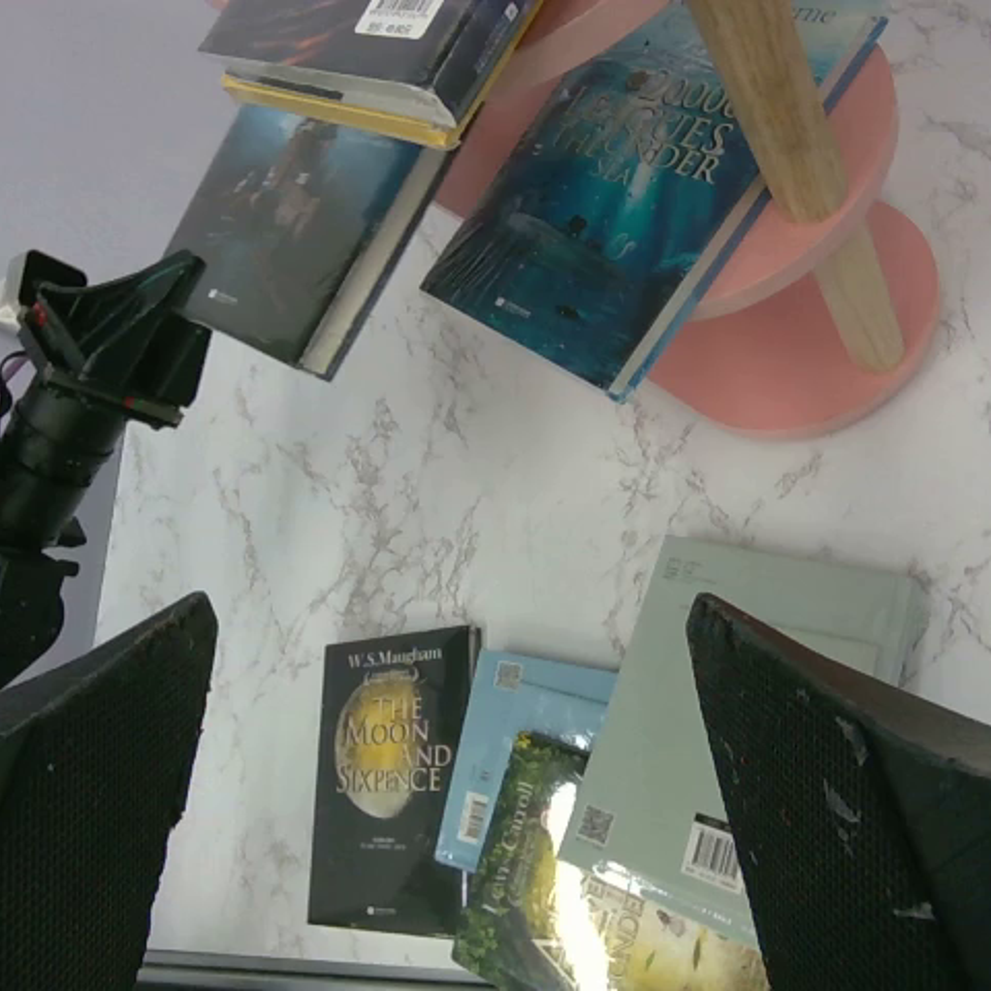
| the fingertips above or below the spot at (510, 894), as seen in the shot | above |
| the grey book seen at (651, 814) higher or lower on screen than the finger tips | lower |
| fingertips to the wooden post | 24.6 cm |
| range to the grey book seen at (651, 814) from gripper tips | 37.1 cm |
